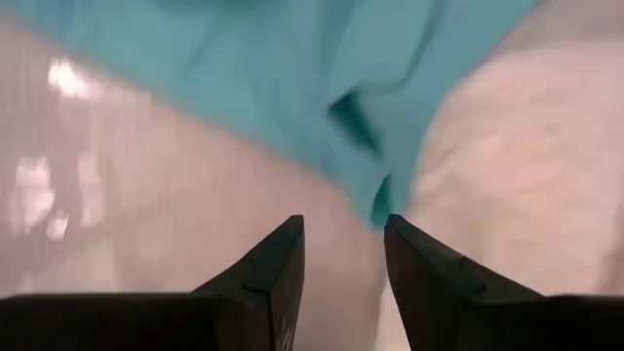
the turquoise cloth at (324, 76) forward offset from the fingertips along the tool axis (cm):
9.3
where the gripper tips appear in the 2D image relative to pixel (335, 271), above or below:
above
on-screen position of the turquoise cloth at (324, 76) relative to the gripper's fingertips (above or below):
above
